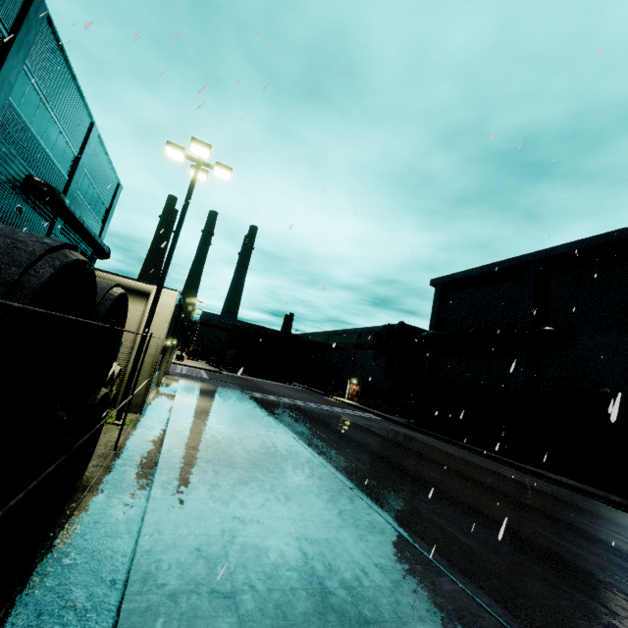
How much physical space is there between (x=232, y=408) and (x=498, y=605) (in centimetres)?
1441

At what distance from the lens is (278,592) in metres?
4.14

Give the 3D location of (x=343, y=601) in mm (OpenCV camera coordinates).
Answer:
(405, 3888, 4254)

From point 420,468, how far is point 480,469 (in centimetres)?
535

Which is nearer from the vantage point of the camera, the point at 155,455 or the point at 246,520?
the point at 246,520

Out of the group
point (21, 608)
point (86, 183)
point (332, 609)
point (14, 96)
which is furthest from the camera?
point (86, 183)

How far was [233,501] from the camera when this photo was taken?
21.0 ft

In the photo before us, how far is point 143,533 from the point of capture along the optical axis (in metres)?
4.75

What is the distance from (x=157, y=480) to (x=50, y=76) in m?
19.0

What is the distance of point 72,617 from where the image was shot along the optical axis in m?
3.38

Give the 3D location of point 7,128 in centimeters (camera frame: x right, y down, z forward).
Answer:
(-1271, -771, 1302)

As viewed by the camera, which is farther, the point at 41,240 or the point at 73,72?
the point at 73,72

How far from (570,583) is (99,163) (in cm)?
3090

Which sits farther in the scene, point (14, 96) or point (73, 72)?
point (73, 72)

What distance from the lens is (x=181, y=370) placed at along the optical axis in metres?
37.0

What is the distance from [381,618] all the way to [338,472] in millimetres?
5875

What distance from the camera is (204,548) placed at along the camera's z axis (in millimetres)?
4719

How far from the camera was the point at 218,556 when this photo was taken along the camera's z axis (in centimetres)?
459

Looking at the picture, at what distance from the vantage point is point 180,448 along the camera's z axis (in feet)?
29.1

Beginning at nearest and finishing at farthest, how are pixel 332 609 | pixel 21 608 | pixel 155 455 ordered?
1. pixel 21 608
2. pixel 332 609
3. pixel 155 455

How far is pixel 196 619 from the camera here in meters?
3.46

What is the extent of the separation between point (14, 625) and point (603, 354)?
26.7 m

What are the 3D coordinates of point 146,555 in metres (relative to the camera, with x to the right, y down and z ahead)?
(-2.28, 3.29, 4.28)
